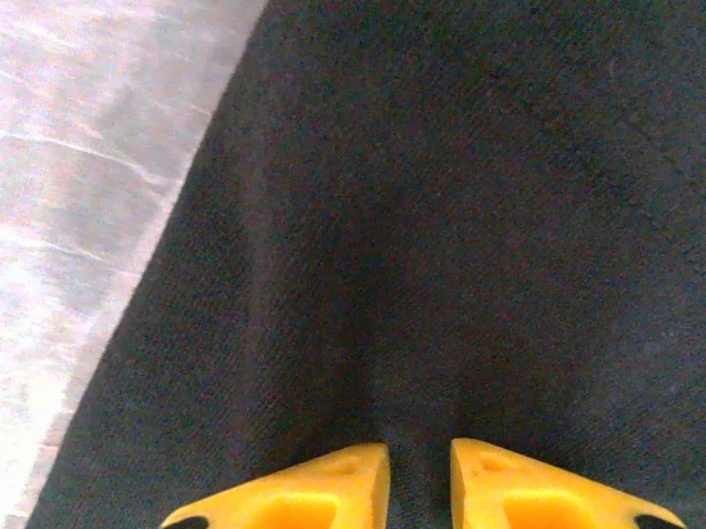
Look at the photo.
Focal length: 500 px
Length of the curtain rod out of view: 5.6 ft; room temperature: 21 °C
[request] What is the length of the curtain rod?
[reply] The curtain rod is 5.6 ft long.
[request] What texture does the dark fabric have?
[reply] Fine diagonal ribbing
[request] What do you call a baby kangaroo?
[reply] A joey
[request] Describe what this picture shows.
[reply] A gripper's two yellow fingers are over a piece of dark fabric, with a pale, shiny, creased surface to the left.
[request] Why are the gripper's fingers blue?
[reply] They aren't blue; the gripper's fingers are yellow.
[request] Given the wrist camera frame, should the end effector be moved up or down to point directly at the point at [489, 200]? Tell me briefly.
[reply] Move up in the image.
